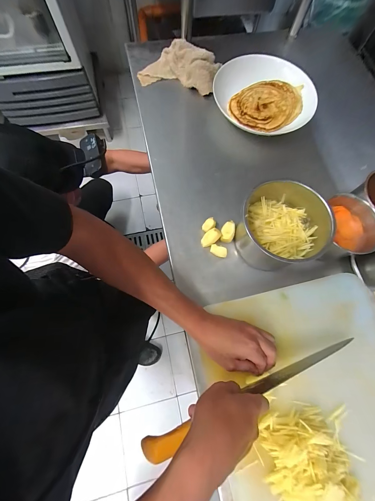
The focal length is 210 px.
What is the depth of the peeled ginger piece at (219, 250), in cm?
44.5
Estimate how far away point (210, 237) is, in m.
0.433
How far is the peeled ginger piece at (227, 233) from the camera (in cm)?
45.5
